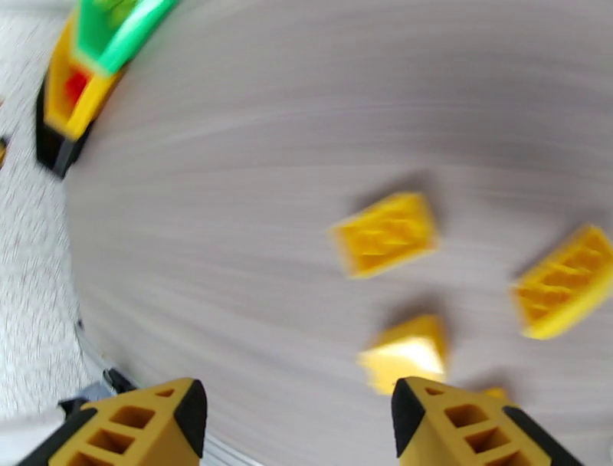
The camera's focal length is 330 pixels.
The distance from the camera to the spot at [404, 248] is 16.6 cm.
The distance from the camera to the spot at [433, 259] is 17.6 cm.
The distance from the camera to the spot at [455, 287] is 17.1 cm.
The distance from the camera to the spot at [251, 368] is 26.6 cm.
